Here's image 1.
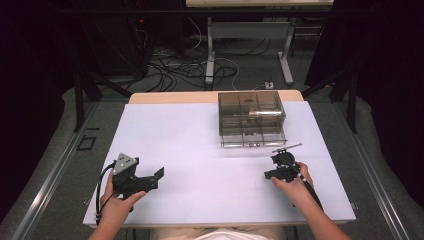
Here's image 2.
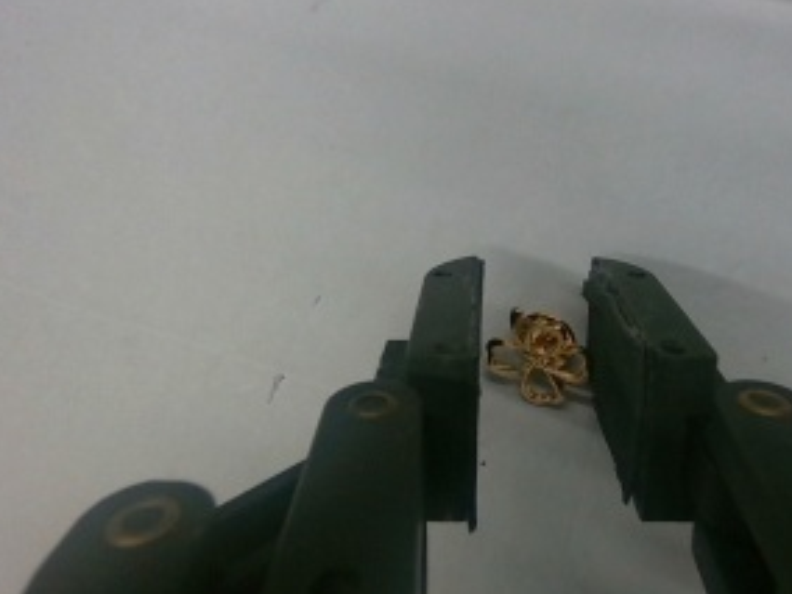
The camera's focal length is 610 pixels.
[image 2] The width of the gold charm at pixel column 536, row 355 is 0.017 m.
